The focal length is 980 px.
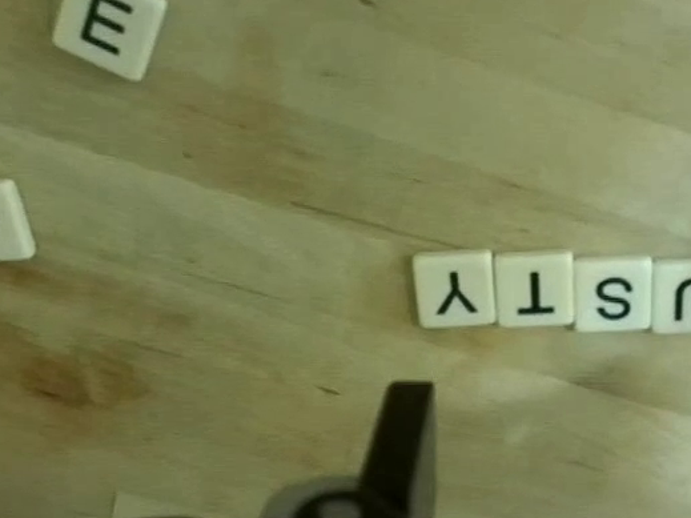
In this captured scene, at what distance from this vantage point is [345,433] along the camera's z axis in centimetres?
25.4

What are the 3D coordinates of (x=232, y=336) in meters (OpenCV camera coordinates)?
(-0.027, 0.019, 0.246)

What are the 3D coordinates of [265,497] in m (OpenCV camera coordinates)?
(-0.021, 0.064, 0.266)

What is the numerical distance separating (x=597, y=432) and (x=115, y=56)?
0.144 m

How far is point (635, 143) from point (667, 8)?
0.029m

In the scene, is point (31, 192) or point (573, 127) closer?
point (573, 127)

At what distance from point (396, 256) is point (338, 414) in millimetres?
47

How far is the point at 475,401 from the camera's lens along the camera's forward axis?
0.245m

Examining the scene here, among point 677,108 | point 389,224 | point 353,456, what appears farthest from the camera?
point 353,456

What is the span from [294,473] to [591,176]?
11.1 cm

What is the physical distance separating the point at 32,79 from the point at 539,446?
14.7cm

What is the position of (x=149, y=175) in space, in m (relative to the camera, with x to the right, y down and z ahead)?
(-0.043, -0.018, 0.231)

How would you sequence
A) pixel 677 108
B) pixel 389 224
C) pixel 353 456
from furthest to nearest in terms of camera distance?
pixel 353 456
pixel 389 224
pixel 677 108

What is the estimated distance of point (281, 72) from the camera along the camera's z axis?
0.217 meters

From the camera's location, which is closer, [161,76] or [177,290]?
[161,76]

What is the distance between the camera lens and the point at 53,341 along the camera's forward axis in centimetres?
25.3

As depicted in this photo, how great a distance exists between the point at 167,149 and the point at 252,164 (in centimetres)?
1.9

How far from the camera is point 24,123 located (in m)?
0.230

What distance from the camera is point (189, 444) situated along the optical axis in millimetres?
261

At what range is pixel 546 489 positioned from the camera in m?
0.254

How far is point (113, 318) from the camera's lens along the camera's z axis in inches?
9.77

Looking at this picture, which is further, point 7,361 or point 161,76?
point 7,361

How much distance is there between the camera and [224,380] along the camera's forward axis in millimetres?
252
